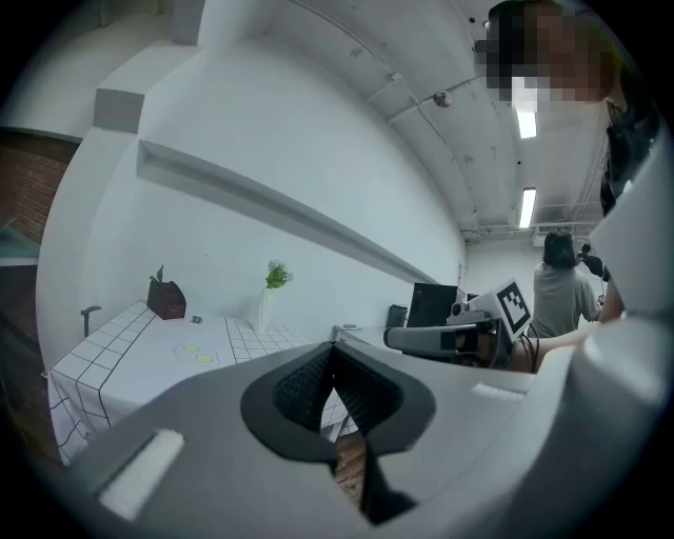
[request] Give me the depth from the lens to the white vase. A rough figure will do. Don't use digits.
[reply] Sixty-seven centimetres
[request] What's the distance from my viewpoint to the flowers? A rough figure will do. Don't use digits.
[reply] Seventy-two centimetres
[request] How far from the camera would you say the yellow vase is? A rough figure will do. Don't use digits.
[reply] Not in view
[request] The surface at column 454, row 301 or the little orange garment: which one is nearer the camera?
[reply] Not in frame
